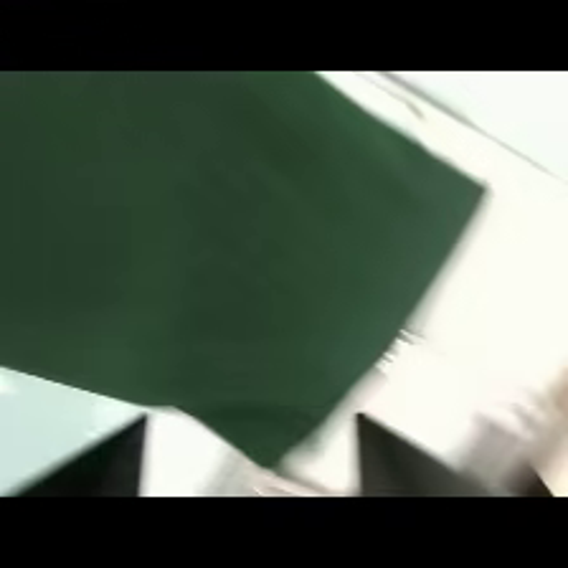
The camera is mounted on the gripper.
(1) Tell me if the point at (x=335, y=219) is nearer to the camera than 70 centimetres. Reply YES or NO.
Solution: YES
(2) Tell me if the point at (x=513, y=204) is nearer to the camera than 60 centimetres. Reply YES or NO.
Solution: YES
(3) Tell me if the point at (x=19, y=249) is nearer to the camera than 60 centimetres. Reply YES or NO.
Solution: YES
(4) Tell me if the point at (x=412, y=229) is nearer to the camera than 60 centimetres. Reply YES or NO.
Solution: YES
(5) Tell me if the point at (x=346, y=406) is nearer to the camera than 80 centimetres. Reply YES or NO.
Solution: YES
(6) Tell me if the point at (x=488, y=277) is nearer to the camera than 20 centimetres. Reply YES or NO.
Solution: NO
